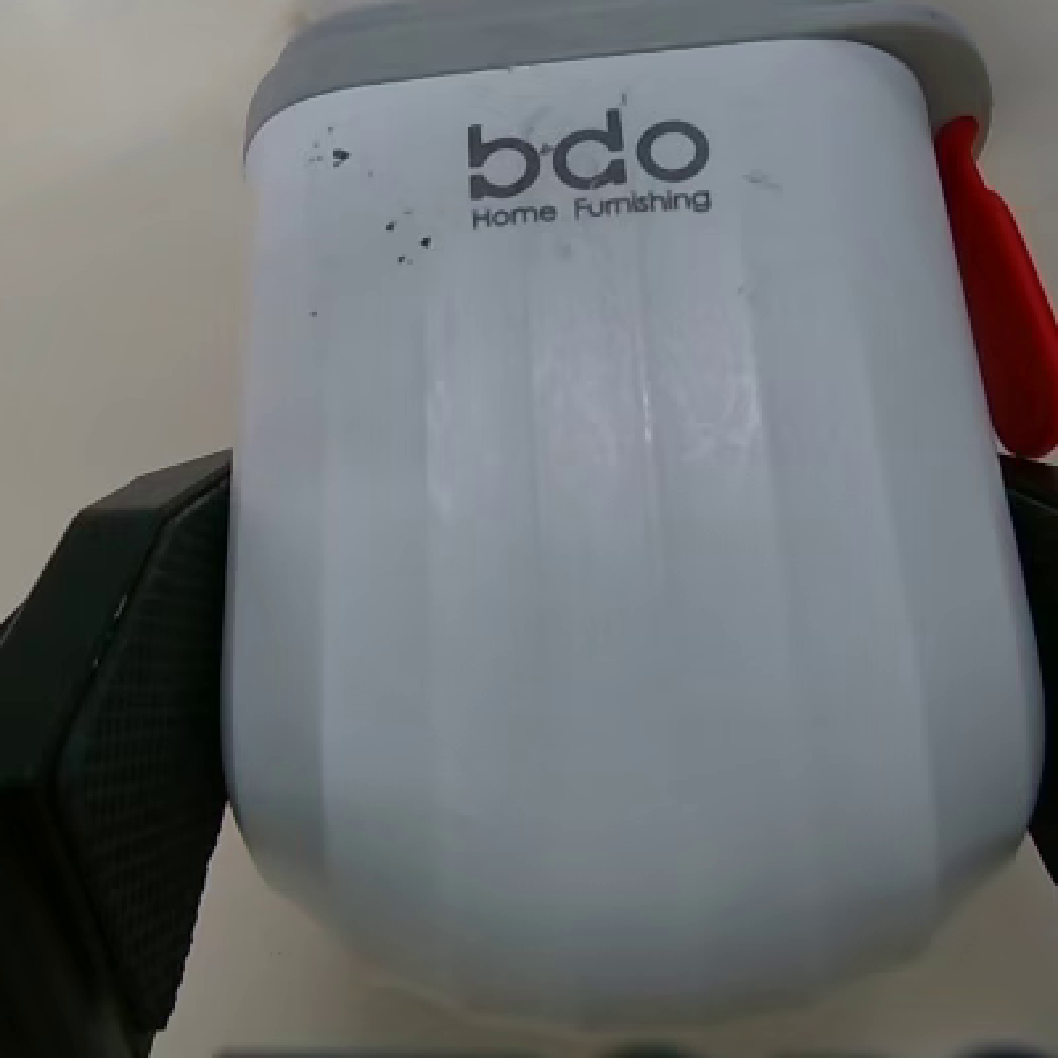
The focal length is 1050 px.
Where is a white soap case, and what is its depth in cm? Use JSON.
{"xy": [630, 556], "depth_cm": 7.3}
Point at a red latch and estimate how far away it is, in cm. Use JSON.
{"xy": [995, 305], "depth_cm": 9.8}
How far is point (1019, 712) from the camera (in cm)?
7.1
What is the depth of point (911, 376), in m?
0.078
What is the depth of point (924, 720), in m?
0.068
